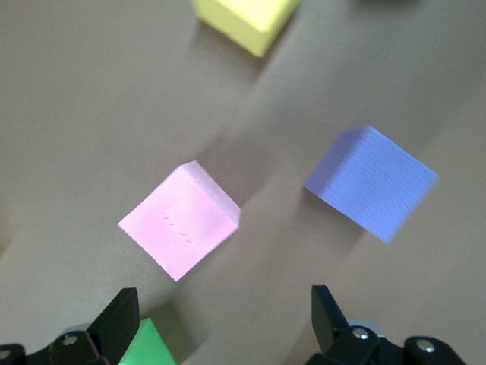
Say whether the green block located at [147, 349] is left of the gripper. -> Yes.
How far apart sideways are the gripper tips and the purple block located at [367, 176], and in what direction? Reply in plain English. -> Should be 9.7 cm right.
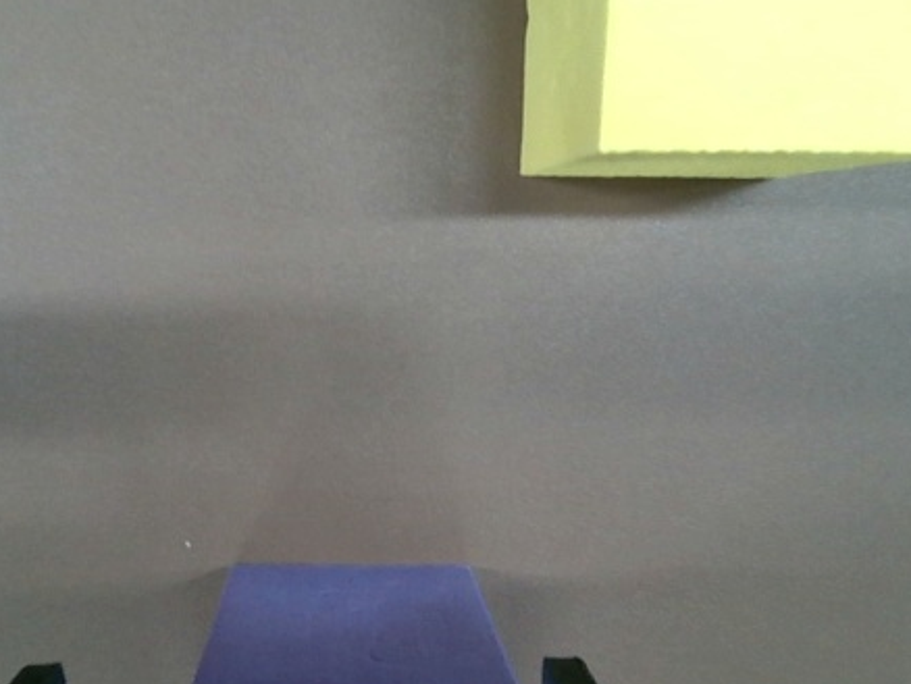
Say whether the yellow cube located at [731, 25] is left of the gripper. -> No.
